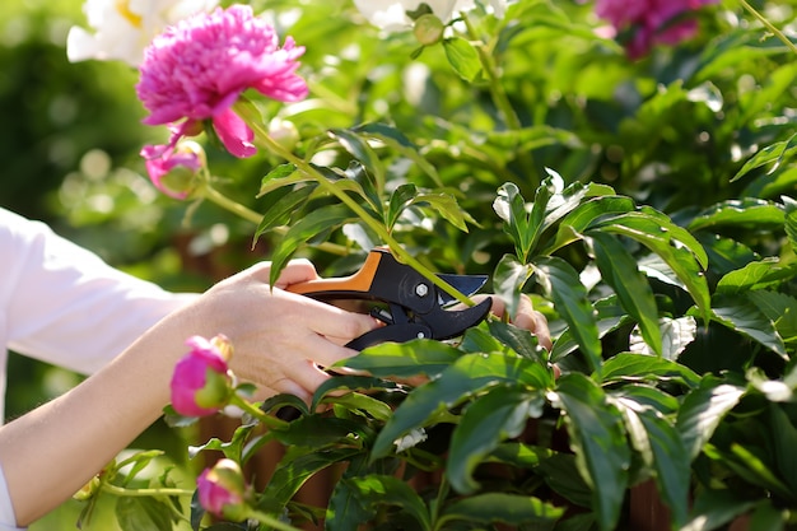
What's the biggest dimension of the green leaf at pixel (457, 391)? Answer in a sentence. The object referred to as the green leaf at pixel (457, 391) is roughly 10.9 cm long.
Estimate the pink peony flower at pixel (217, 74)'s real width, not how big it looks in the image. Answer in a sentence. Side to side, the width of the pink peony flower at pixel (217, 74) is about 11.3 cm.
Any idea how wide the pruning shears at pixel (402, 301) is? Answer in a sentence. The span of the pruning shears at pixel (402, 301) from edge to edge is 5.6 cm.
